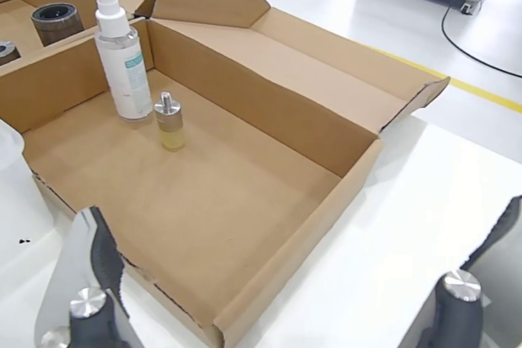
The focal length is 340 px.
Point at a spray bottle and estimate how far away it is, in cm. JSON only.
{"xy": [117, 39], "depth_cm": 32.1}
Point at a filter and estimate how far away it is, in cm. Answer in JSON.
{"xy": [57, 20], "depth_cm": 38.2}
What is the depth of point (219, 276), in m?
0.283
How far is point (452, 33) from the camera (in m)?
2.143
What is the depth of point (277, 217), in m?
0.329
